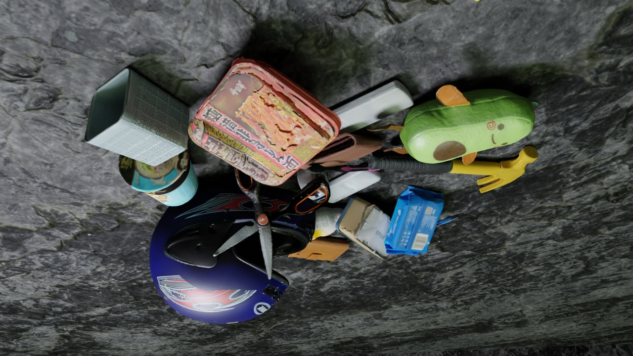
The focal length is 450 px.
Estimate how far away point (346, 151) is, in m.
0.75
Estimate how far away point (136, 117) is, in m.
0.60
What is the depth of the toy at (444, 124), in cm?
69.0
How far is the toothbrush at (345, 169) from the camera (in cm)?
79.4
